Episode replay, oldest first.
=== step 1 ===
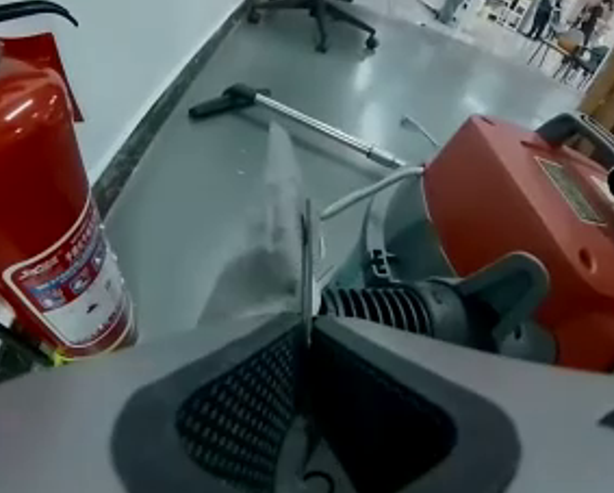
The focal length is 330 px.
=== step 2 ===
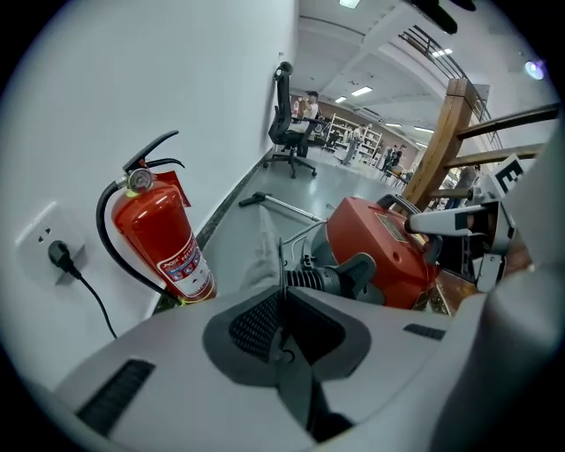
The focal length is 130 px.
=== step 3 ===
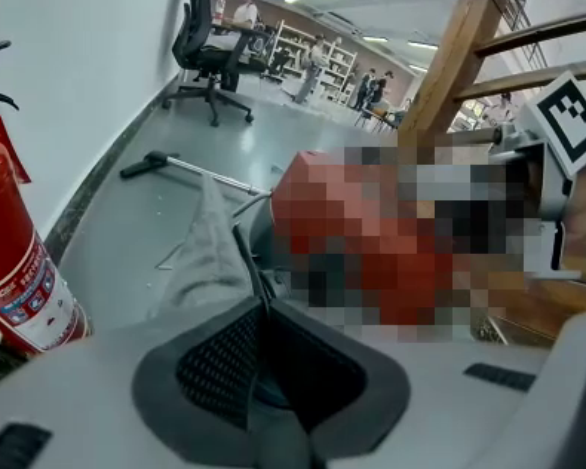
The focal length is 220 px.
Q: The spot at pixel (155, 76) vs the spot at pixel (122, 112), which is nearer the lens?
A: the spot at pixel (122, 112)
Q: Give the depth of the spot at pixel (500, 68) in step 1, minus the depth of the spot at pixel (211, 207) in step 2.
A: 1.527 metres
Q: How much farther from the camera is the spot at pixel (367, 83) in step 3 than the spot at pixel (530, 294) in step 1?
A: 4.426 metres
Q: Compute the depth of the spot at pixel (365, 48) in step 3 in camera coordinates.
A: 4.349 metres
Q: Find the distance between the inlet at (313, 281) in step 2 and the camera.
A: 0.136 metres
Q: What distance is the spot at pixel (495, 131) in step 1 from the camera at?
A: 0.200 metres
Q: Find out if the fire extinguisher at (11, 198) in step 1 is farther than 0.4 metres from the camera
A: no
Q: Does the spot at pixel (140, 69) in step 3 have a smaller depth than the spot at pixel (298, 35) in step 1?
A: yes
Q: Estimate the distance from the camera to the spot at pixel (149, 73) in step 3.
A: 0.813 metres
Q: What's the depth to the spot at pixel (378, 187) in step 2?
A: 2.272 metres
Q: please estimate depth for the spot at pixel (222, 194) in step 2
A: 0.691 metres
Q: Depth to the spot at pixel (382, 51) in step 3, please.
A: 4.378 metres
